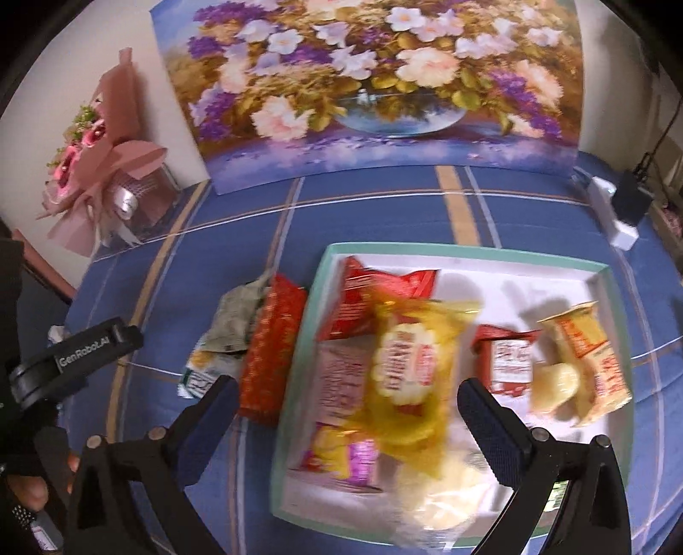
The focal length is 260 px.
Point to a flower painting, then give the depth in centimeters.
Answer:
(367, 86), 24.3 centimeters

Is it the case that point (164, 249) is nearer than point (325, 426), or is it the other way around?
point (325, 426)

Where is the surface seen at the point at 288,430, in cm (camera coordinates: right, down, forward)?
(-4.0, 9.2, 16.6)

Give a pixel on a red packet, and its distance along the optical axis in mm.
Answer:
(269, 354), 186 mm

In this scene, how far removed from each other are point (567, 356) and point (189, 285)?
40.9 cm

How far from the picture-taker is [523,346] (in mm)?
159

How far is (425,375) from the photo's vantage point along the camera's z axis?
120 millimetres

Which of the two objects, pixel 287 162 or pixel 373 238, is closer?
pixel 373 238

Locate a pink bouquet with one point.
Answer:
(98, 154)

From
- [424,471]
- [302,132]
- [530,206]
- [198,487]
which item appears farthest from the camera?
[302,132]

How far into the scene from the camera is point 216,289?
28.4cm

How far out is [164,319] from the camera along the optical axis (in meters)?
0.28

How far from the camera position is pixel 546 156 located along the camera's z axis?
25.6 cm

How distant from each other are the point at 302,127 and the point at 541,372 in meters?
0.38

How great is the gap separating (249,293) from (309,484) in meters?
0.17

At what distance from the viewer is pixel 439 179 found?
300mm

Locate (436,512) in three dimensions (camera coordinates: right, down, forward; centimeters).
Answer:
(5.2, 12.1, 10.7)

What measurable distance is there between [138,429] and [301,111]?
0.45 metres

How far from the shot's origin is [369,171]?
33.3 cm

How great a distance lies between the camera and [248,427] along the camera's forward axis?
0.653 feet
